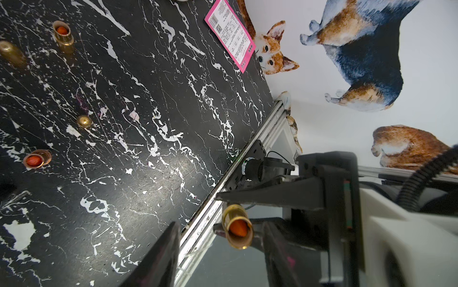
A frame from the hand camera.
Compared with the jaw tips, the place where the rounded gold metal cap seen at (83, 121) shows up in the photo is higher.
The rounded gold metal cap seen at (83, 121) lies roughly 257 millimetres from the fingertips.
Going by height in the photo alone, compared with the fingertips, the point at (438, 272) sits lower.
